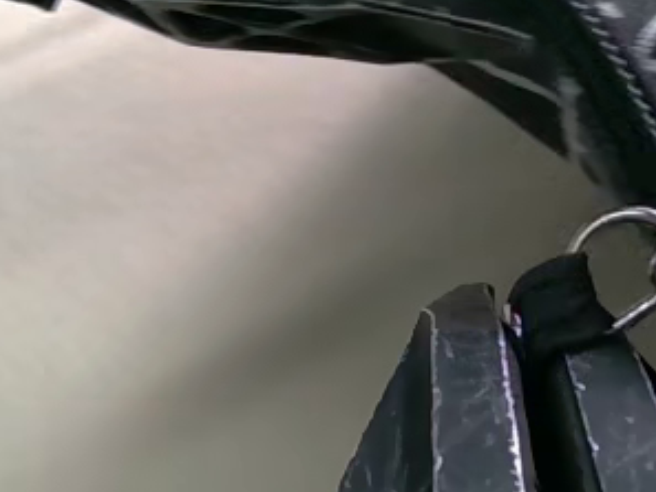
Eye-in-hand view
Operator: Depth check: which is nearer the camera, the spot at (14, 464) or the spot at (557, 453)?
Robot: the spot at (557, 453)
Operator: From this vantage point, how far off is the spot at (394, 407) in m?
Robot: about 0.072 m
Operator: how far away is the spot at (535, 391) from the camera in this shot
(Unit: m)
Robot: about 0.074 m
Operator: What distance is there between the spot at (14, 464) and the spot at (120, 384) in m?
Robot: about 0.024 m
Operator: Tell me the distance from the viewpoint to the spot at (575, 20). (Unit: m)
Robot: about 0.085 m
